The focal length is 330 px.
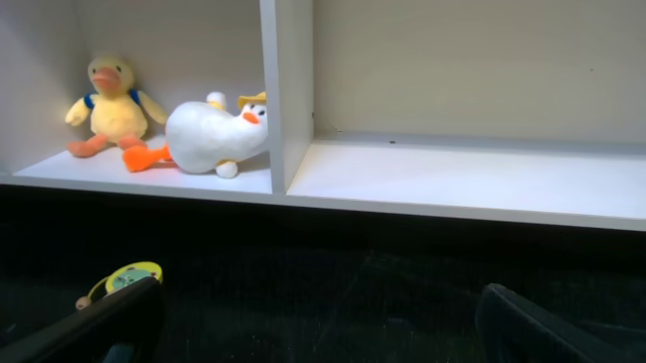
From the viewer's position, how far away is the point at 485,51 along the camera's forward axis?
0.420 m

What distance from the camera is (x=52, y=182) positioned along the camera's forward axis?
35.7cm

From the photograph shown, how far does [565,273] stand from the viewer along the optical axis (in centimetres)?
34.7

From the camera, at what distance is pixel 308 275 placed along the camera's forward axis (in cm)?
34.9

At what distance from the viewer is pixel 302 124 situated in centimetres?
38.6

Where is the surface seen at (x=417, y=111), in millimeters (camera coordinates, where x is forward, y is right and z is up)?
(463, 135, 103)

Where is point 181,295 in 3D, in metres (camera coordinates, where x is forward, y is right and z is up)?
(0.325, -0.138, -0.110)

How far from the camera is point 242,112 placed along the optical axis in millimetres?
345

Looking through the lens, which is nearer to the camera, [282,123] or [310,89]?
[282,123]

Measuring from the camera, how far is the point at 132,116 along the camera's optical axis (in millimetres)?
431

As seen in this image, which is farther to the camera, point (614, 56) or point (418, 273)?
point (614, 56)

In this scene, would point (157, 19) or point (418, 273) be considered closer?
point (418, 273)

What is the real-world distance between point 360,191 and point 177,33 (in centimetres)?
32.8

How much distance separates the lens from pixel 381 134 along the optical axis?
1.578 ft

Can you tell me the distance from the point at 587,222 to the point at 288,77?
30.5cm

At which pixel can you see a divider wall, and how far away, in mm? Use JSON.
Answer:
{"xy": [285, 92], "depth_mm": 306}

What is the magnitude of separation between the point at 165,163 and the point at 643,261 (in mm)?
546

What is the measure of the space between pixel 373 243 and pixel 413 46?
258mm
